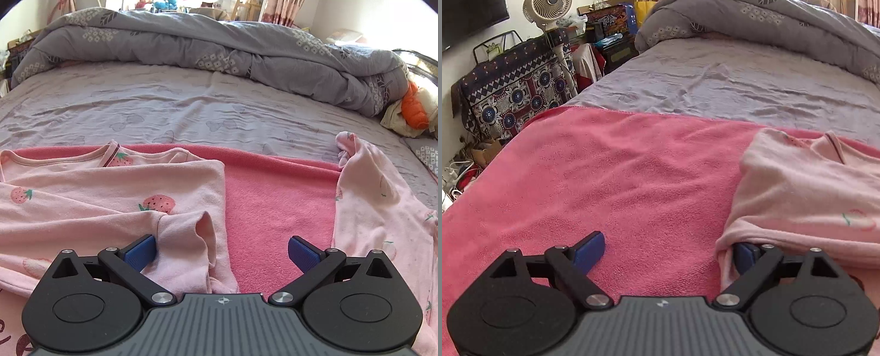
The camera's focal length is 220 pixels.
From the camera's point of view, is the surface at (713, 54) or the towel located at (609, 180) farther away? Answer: the surface at (713, 54)
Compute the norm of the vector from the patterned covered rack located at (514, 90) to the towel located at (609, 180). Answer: 112.8 centimeters
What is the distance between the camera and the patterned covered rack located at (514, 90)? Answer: 92.3 centimeters
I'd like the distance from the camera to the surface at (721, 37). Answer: 65.0 centimeters
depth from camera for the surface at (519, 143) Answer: 27.2 centimeters
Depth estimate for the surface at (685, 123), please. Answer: 26.6 centimeters
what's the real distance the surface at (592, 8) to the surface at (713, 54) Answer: 160.0 centimeters
